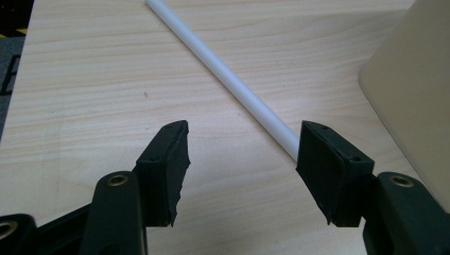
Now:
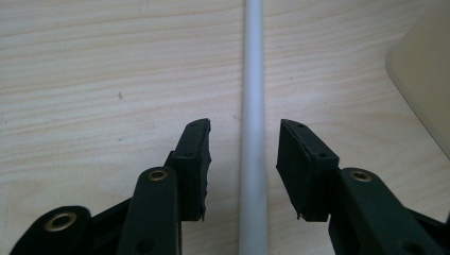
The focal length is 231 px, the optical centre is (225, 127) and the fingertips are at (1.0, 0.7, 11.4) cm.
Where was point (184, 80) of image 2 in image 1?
[197, 83]
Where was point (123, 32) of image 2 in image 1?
[146, 43]
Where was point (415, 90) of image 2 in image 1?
[378, 99]
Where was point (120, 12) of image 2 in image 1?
[143, 26]
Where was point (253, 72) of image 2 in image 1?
[253, 80]
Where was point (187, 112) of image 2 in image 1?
[201, 109]
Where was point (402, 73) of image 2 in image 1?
[369, 86]
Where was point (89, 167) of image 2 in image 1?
[123, 149]
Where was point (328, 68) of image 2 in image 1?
[313, 79]
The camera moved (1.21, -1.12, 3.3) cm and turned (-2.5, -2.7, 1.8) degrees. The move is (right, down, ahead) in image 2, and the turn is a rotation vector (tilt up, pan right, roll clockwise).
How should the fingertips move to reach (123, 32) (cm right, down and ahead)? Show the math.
Match in image 1: (146, 43)
Lens distortion: small
Without the rotation = (146, 43) rotated by (2.5, 2.7, -1.8) degrees = (154, 35)
Shift in x = 154 - 123 = 31 px
Pixels from centre = 154 - 225 = -71 px
Depth = (focal length × move right - pixels from centre × move ahead) / shift = (231 × 1.21 - (-71) × 3.3) / 31 = (279.51 - (-234.3)) / 31 = 513.81 / 31 = 16.6 cm
Right of the camera = (x - centre x) × depth / focal length = (123 - 225) × 16.6 / 231 = -7.3 cm
Down from the camera = (y - centre y) × depth / focal length = (32 - 127) × 16.6 / 231 = -6.8 cm
From the fingertips = (right, down, depth) - fingertips = (-7.3, -6.8, 16.6) - (1.0, 0.7, 11.4) = (-8.3, -7.5, 5.2) cm
Is that point where the fingertips would close? no
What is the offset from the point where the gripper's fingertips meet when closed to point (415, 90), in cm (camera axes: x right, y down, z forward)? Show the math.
Match in image 1: (378, 99)
Lens distortion: small
Without the rotation = (378, 99) rotated by (2.5, 2.7, -1.8) degrees = (394, 82)
Shift in x = 394 - 415 = -21 px
Pixels from centre = 394 - 225 = 169 px
Depth = (focal length × move right - pixels from centre × move ahead) / shift = (231 × 1.21 - 169 × 3.3) / (-21) = (279.51 - 557.7) / (-21) = -278.19 / (-21) = 13.2 cm
Right of the camera = (x - centre x) × depth / focal length = (415 - 225) × 13.2 / 231 = 10.9 cm
Down from the camera = (y - centre y) × depth / focal length = (90 - 127) × 13.2 / 231 = -2.1 cm
From the fingertips = (right, down, depth) - fingertips = (10.9, -2.1, 13.2) - (1.0, 0.7, 11.4) = (9.9, -2.8, 1.8) cm
Is that point where the fingertips would close? no
